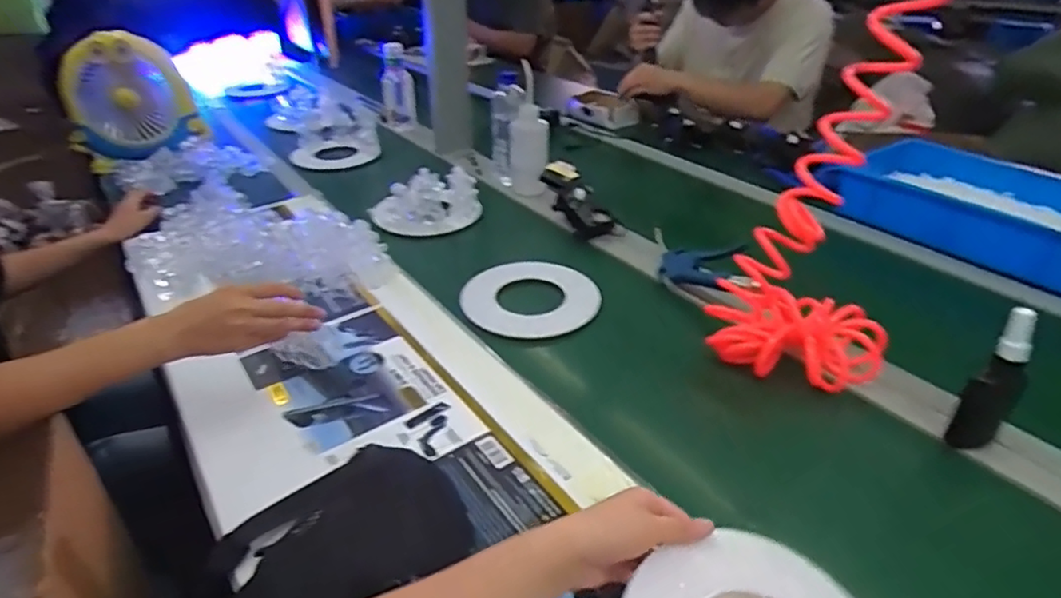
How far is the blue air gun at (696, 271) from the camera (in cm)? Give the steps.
Endpoints: (662, 255), (744, 249)
Physical span ≈ 11.6 cm
Span in pixels = √((744 − 662)² + (255 − 249)²) = 82 px
Focal length ≈ 600 px
Distance = focal length × physical span ÷ span in pixels = 600 × 11.6 ÷ 82 = 84.9 cm
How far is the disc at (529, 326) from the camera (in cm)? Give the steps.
Endpoints: (458, 300), (601, 300)
Physical span ≈ 20.7 cm
Span in pixels = 601 − 458 = 143 px
Distance = focal length × physical span ÷ span in pixels = 600 × 20.7 ÷ 143 = 86.9 cm
